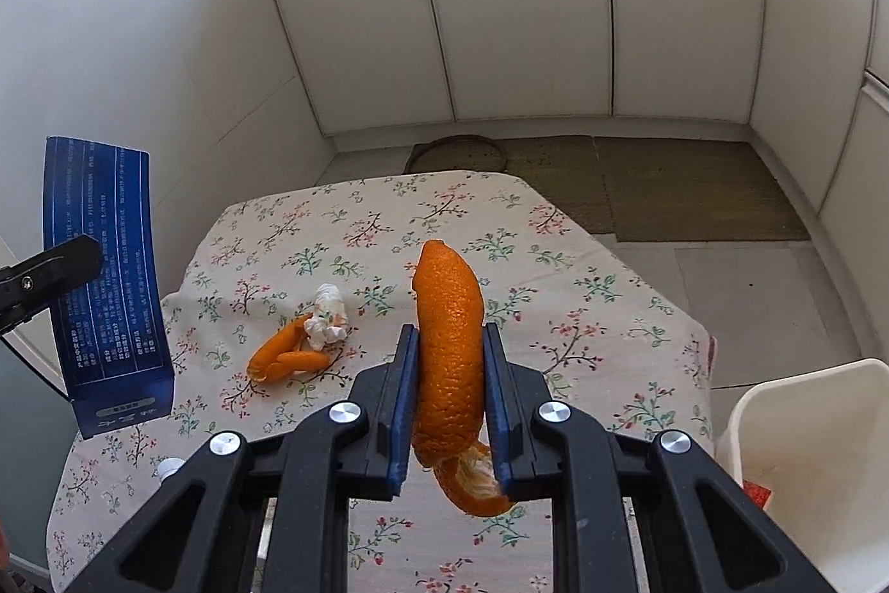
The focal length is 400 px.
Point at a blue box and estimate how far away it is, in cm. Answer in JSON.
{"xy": [128, 310], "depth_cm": 12.5}
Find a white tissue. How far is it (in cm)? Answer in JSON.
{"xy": [327, 325], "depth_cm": 32.9}
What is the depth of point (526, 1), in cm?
74.6
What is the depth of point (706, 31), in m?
0.682
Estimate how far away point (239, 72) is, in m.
0.741
